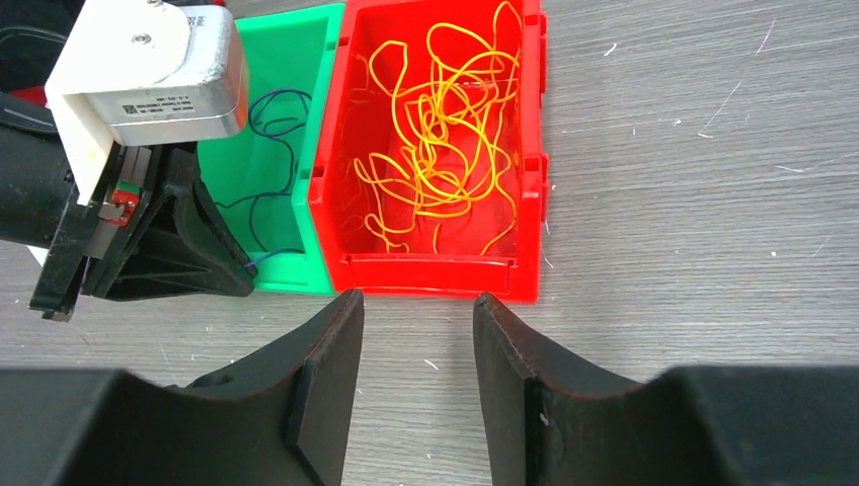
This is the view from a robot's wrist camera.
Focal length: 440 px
> The red bin at (x=440, y=258): which way does the green bin at (x=291, y=39) have to move to get there, right or left?
Right
> Toward the green bin at (x=291, y=39) in the image: is the red bin at (x=440, y=258) moved up or down?
Up
